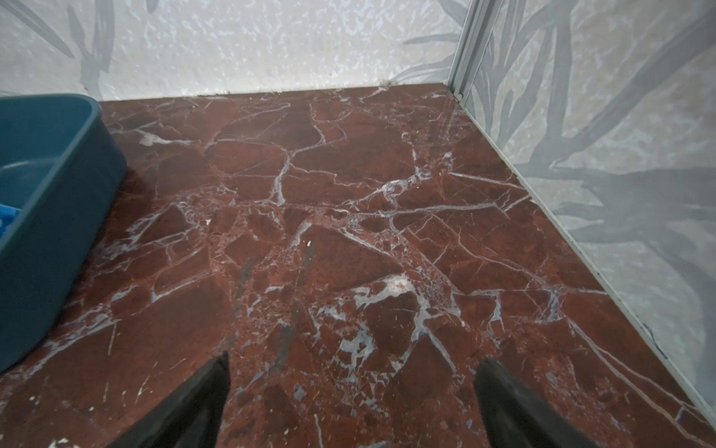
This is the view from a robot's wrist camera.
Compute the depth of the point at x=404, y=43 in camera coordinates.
42.2 centimeters.

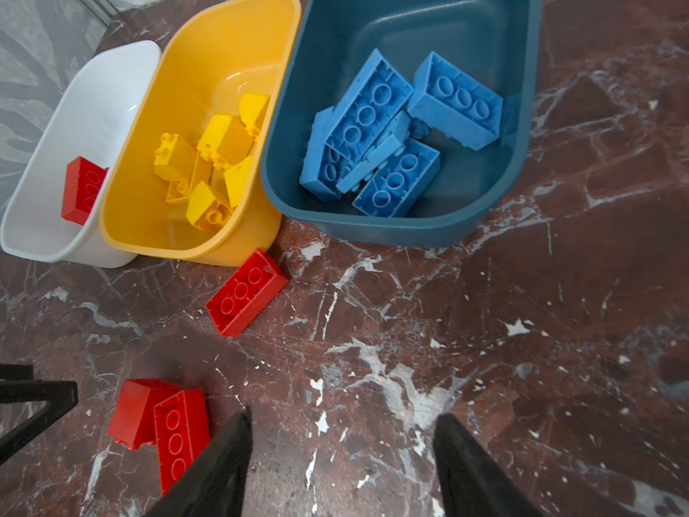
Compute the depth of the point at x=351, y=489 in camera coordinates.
18.7 centimeters.

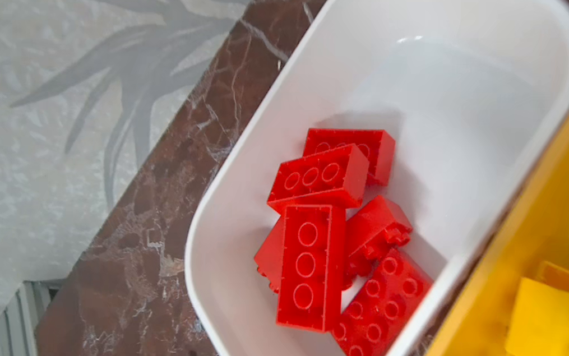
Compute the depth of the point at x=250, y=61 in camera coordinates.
39.2 centimeters.

